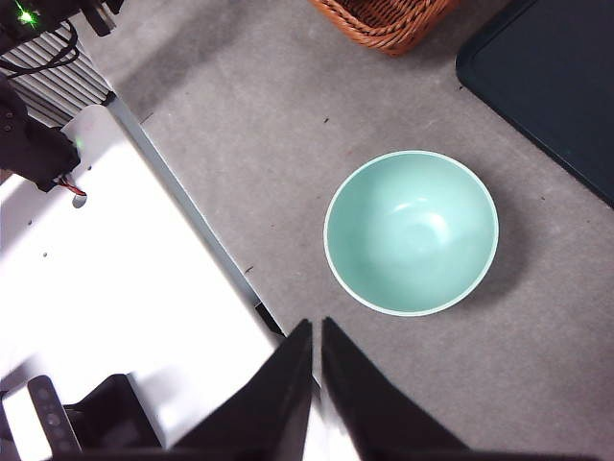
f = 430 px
Operator: Give an estimate of the distance between the mint green bowl seen at (413, 225) and the basket seen at (397, 26). Answer in centimeters.
Robot: approximately 15.6 cm
Operator: Not the length, the width: how wide is the mint green bowl, in centimeters?
Robot: approximately 12.0 cm
Operator: Quick one: depth of the basket, in centimeters?
Robot: approximately 33.8 cm
Operator: What's the distance from my viewpoint to the mint green bowl, in centimeters?
Robot: approximately 35.4 cm
